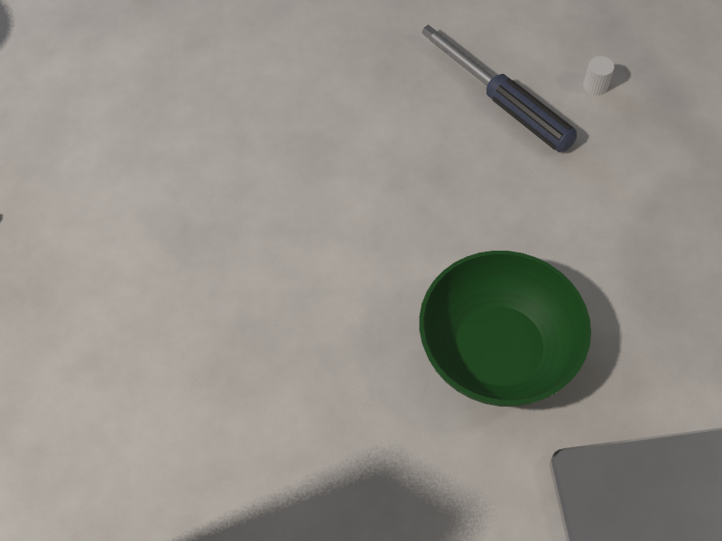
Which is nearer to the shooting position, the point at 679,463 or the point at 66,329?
the point at 679,463

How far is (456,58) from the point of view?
77.0 cm

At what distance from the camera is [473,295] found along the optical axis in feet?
2.21

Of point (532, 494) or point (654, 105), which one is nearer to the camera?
point (532, 494)

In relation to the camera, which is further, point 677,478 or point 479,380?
point 479,380

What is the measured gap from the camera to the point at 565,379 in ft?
2.03

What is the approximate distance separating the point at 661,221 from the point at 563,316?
119 millimetres

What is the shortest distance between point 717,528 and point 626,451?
0.07 meters

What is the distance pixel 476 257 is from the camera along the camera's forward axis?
2.156 feet

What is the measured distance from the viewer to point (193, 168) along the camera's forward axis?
2.427 feet

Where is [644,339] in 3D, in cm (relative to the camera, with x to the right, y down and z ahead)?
(19.1, 4.7, 66.5)

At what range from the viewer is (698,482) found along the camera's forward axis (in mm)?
605

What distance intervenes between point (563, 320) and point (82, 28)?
0.46 meters

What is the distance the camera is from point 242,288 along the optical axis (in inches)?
27.16

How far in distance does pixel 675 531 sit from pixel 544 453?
0.295 ft

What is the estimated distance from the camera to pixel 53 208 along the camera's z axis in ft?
2.38

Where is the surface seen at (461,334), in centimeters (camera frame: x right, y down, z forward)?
(6.8, 4.3, 66.5)
